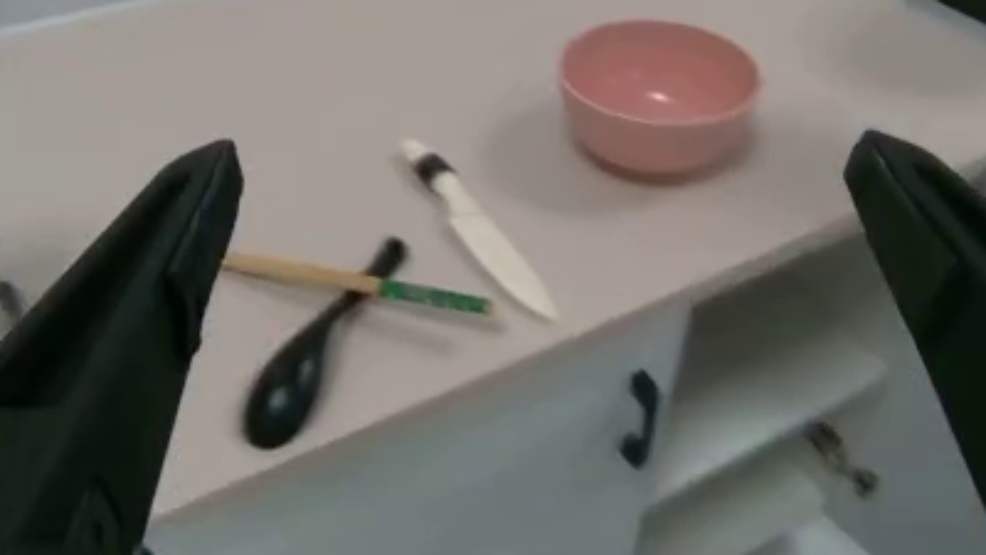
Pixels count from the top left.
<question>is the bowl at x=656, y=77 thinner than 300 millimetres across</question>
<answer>yes</answer>
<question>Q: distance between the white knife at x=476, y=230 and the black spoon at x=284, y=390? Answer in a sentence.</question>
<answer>The white knife at x=476, y=230 and the black spoon at x=284, y=390 sit about 175 millimetres from each other.</answer>
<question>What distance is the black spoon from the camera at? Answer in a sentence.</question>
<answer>Measured from the camera, the black spoon is 432 millimetres away.</answer>
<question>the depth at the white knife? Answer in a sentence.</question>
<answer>Relative to the camera, the white knife sits at a depth of 549 millimetres.</answer>
